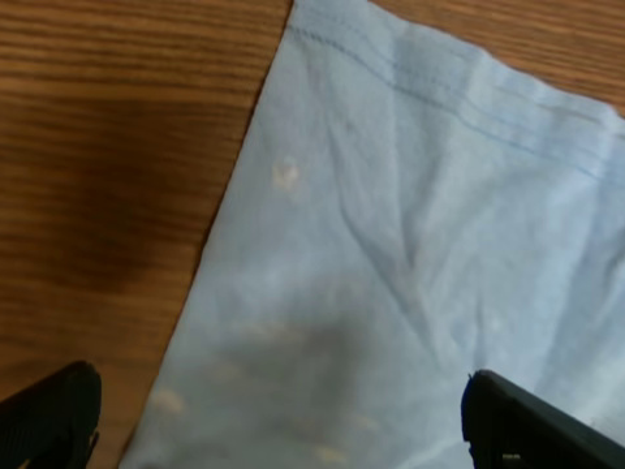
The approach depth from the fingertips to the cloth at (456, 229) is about 6.5 cm.
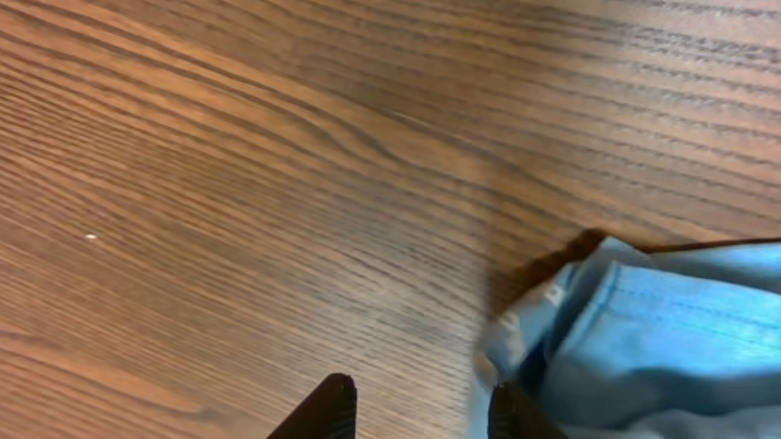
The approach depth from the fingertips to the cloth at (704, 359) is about 5.9 cm.
